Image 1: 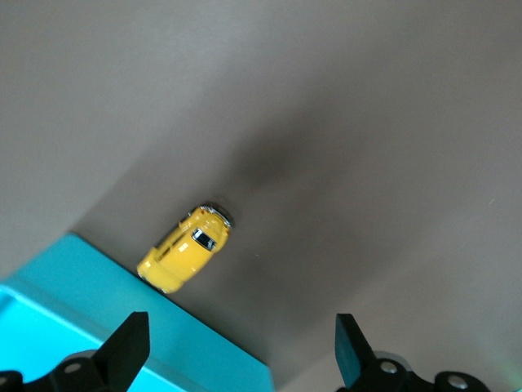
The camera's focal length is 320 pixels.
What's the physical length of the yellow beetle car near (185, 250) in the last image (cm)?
10
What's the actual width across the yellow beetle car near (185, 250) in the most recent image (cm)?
5
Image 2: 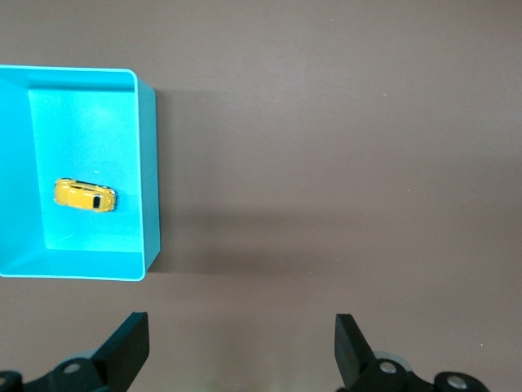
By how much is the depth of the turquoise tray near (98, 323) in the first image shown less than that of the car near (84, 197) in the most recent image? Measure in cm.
29
